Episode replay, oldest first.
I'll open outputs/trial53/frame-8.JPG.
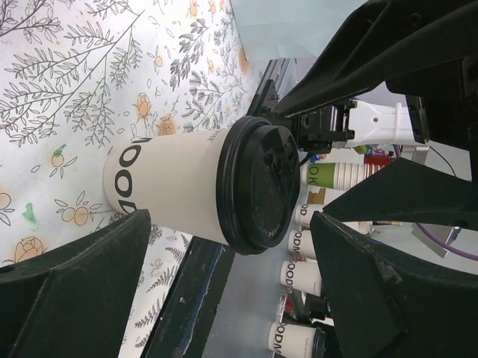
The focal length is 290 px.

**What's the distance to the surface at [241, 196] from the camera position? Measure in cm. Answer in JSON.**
{"result_cm": 15.8}

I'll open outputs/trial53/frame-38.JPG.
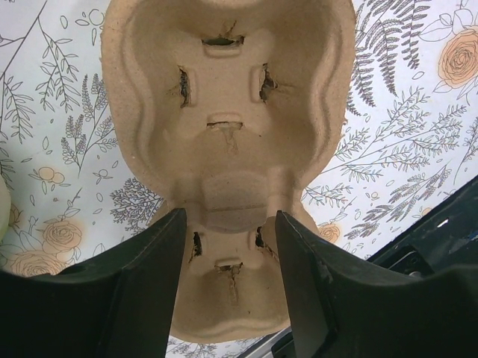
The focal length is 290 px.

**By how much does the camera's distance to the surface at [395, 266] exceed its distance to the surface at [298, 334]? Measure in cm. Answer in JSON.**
{"result_cm": 20.5}

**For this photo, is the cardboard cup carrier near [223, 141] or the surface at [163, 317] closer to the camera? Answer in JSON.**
{"result": "surface at [163, 317]"}

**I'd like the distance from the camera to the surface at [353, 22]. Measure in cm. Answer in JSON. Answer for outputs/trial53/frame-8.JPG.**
{"result_cm": 16.5}

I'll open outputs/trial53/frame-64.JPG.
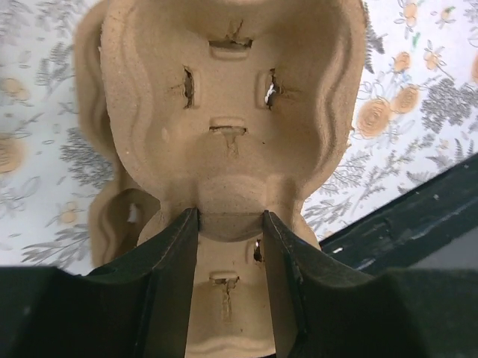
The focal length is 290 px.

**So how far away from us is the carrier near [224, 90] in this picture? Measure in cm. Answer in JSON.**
{"result_cm": 15.9}

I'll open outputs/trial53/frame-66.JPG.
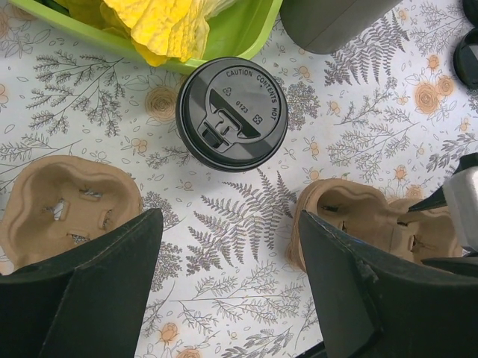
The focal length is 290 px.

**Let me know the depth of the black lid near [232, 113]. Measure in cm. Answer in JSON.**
{"result_cm": 22.0}

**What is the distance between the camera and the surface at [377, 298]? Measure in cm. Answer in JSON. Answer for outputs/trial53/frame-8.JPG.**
{"result_cm": 8.2}

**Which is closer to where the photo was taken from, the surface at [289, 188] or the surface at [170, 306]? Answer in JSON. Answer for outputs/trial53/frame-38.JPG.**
{"result": "surface at [170, 306]"}

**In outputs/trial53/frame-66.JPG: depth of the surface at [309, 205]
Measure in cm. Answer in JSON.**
{"result_cm": 28.9}

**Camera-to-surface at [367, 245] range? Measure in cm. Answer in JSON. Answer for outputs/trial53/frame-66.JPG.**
{"result_cm": 9.9}

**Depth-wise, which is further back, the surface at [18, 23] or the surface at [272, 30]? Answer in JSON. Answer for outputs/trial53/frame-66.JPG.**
{"result": "surface at [272, 30]"}

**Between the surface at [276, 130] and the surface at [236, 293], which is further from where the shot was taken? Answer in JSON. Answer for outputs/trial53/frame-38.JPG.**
{"result": "surface at [236, 293]"}

